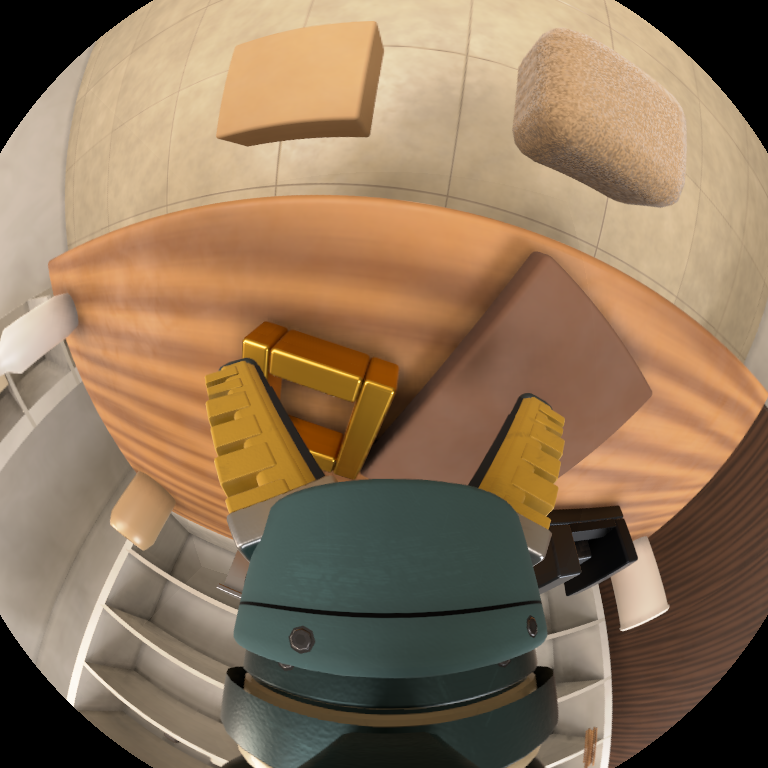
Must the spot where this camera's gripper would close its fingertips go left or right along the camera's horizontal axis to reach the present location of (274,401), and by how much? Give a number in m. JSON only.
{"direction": "left", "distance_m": 0.040}

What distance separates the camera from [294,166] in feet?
2.25

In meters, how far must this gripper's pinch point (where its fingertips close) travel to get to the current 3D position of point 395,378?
0.04

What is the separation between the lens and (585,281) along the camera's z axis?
12.3 cm

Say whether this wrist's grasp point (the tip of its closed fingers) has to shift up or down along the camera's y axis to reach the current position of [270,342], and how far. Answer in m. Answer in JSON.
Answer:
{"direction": "up", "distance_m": 0.033}

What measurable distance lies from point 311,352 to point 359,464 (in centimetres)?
8.7

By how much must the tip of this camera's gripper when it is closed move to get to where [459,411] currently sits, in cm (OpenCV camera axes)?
(4.3, 0.8, 4.2)

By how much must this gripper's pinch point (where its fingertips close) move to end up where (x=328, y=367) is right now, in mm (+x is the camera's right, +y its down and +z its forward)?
(-33, -18, 27)

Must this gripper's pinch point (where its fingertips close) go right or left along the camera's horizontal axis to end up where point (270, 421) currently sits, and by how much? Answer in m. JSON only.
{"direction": "left", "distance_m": 0.037}

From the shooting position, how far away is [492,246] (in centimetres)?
12.3

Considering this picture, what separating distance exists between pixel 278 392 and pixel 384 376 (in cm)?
8.5

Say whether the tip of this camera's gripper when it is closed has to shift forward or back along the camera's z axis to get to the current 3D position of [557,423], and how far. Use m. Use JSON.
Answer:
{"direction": "back", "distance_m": 0.022}

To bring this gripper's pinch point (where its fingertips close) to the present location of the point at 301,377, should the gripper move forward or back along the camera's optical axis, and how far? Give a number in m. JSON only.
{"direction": "forward", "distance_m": 0.031}

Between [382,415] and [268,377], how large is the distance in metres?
0.07

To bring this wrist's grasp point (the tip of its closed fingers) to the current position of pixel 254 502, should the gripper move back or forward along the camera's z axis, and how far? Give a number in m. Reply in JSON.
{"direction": "back", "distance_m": 0.066}

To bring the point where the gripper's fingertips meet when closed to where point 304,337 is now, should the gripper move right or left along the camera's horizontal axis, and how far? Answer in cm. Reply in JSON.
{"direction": "left", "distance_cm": 5.2}

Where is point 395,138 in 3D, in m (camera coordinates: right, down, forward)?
(0.037, -0.788, 0.613)

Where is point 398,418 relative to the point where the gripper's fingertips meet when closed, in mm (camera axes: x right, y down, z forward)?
(8, 15, 71)

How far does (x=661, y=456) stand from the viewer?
19.6 centimetres

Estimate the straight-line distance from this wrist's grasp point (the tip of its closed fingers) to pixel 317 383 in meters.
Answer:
0.05
